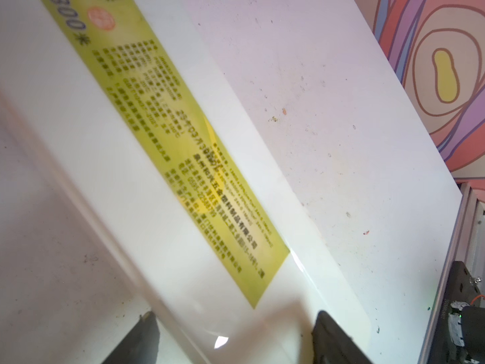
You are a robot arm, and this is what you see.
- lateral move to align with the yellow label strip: Left 2.0 centimeters
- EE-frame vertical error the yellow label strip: Up 6.3 centimeters
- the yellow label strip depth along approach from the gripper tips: 2.2 centimeters
